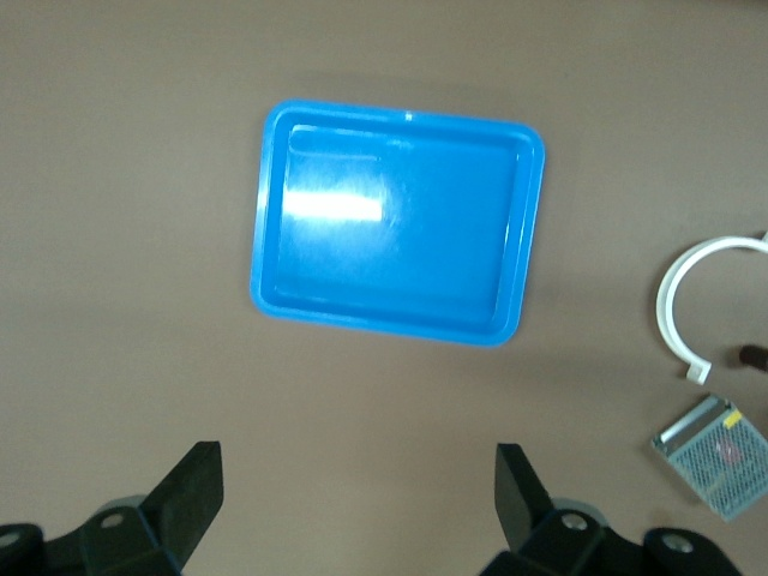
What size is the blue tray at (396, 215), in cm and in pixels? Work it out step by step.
Physical span ≈ 33.4 cm
Edge pixels: (256, 205), (531, 237)
Span in pixels = √((531 − 256)² + (237 − 205)²) = 277 px
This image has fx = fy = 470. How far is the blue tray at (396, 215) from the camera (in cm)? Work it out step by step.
Depth = focal length × physical span / span in pixels = 470 × 33.4 / 277 = 56.7 cm
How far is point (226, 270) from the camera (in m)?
0.61
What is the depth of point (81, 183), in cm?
60.7
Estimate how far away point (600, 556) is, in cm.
9.6
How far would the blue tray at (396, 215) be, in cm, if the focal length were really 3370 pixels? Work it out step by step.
Depth = focal length × physical span / span in pixels = 3370 × 33.4 / 277 = 406.3 cm
